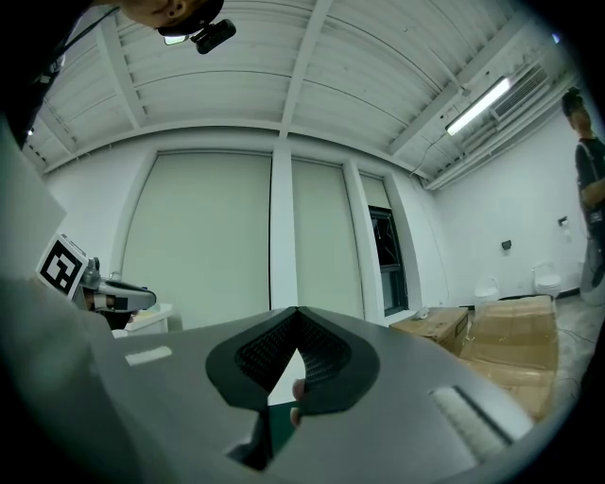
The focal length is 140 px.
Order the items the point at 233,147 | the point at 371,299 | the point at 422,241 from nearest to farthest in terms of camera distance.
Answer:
1. the point at 371,299
2. the point at 233,147
3. the point at 422,241

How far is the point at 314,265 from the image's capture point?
134.1cm

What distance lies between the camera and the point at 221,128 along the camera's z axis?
1315 mm

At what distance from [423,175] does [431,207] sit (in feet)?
1.999

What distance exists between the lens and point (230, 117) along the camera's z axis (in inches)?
45.91

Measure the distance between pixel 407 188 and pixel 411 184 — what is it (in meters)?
0.209

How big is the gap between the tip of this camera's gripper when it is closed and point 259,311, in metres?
1.226

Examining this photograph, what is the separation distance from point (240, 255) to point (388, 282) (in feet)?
6.208

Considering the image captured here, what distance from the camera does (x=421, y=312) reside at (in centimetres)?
93.7

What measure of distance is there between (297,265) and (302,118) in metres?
1.621

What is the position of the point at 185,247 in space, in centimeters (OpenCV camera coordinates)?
(-103.2, 9.1, 108.5)

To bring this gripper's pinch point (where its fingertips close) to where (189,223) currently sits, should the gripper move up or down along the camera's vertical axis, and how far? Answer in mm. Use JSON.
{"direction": "up", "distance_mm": 181}

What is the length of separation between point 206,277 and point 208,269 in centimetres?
6.8

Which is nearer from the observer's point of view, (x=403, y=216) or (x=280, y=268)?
(x=280, y=268)

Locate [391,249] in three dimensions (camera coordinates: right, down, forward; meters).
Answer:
(1.316, 0.172, 1.837)

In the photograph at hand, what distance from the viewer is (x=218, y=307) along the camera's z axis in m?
1.037

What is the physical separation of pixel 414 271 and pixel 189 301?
2478 millimetres

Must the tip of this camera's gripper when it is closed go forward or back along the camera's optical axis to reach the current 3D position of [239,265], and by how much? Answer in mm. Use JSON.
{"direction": "forward", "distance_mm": 1087}

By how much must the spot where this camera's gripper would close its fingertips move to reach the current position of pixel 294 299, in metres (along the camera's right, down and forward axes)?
(-0.038, 0.440, 0.970)

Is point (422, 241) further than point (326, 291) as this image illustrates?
Yes

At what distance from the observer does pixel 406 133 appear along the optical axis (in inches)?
55.02

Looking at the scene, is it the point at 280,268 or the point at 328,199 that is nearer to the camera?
the point at 280,268

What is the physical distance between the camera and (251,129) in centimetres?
140.7

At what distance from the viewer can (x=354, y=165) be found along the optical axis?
1.677 m

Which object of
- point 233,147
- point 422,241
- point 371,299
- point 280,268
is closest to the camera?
point 280,268

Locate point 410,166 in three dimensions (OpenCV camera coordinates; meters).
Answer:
(1.836, -1.168, 1.874)

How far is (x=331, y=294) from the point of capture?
130.1 cm
